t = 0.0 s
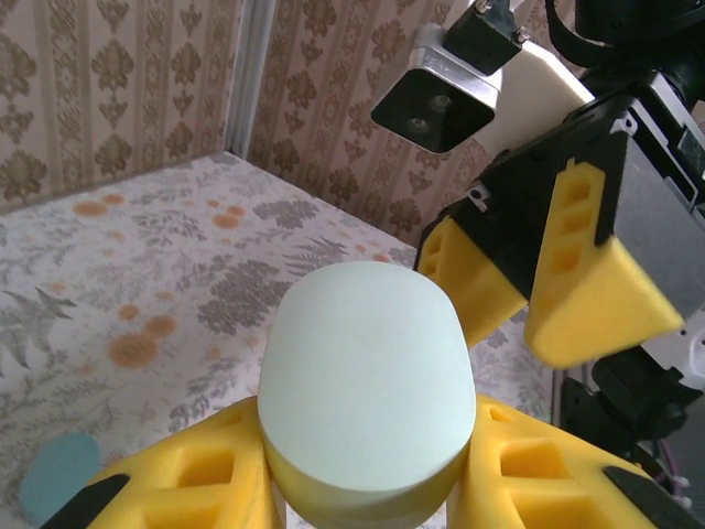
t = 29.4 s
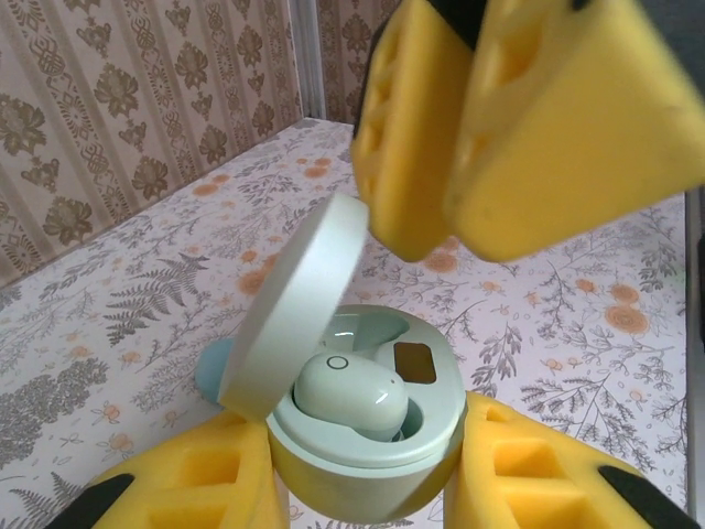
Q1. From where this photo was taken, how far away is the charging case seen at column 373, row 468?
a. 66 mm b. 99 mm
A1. a

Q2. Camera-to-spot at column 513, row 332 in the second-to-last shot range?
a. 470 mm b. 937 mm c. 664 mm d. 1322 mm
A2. c

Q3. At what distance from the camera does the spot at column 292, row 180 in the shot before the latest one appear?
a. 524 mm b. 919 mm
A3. b

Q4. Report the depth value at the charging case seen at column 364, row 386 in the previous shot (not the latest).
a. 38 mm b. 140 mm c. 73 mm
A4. c

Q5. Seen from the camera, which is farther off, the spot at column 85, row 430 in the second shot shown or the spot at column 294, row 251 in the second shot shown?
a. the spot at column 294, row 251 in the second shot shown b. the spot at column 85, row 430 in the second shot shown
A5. b

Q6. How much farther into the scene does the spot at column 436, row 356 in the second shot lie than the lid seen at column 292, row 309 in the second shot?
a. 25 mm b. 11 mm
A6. a

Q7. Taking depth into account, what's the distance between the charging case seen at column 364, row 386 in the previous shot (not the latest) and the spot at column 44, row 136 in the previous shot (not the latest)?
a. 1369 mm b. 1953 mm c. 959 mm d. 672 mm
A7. d

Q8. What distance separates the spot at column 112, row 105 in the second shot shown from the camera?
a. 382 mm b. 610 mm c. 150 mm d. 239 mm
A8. b

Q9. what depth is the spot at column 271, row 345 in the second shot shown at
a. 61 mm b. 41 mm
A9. a

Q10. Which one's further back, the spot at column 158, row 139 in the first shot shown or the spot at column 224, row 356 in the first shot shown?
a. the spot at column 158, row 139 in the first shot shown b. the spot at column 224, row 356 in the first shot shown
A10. a

